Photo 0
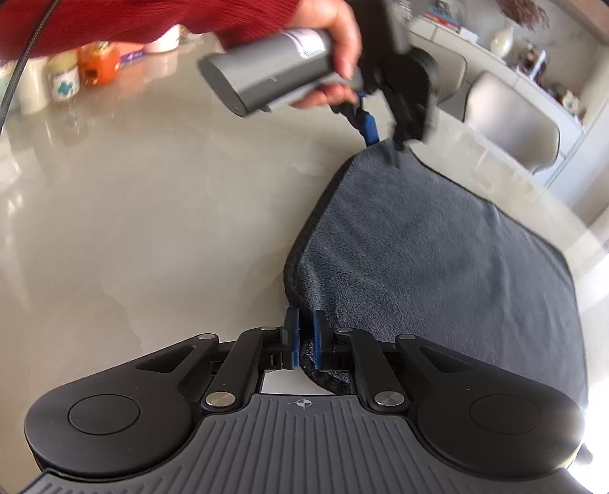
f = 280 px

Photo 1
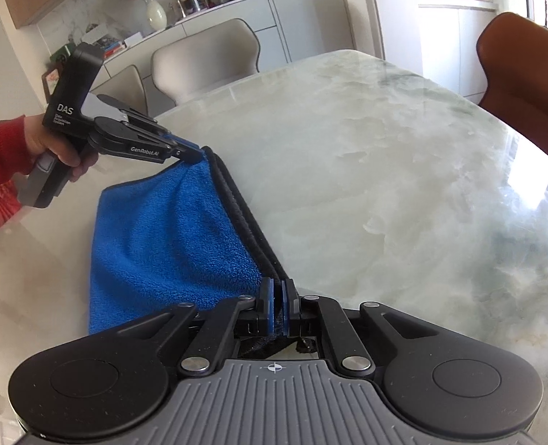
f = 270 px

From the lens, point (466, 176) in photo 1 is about 22cm away.
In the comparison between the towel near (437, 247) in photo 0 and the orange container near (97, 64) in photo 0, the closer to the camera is the towel.
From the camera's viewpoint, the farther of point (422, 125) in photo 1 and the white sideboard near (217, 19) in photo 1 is the white sideboard near (217, 19) in photo 1.
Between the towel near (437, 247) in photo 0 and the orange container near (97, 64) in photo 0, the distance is 52cm.
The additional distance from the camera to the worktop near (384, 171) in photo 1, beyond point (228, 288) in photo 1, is 8cm.
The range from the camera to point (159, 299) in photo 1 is 18cm.
